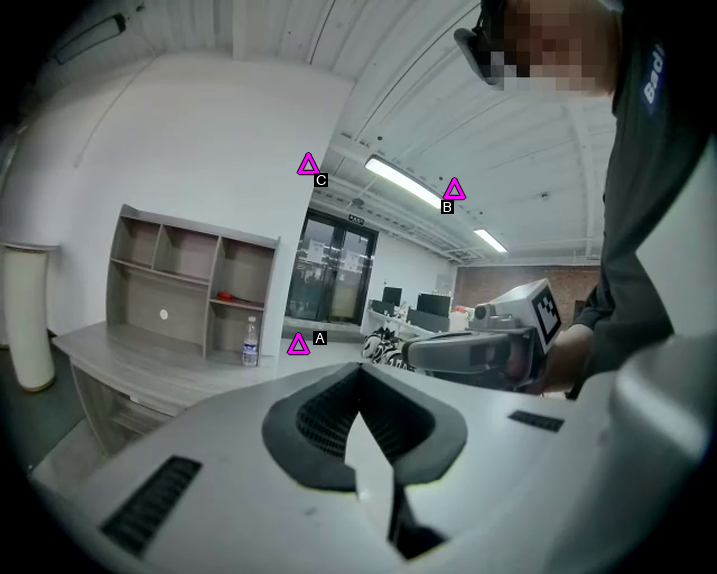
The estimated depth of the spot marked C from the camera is 2.7 feet.
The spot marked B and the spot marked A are 11.9 feet apart.
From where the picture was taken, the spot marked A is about 9.3 feet away.
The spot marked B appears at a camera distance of 7.0 feet.
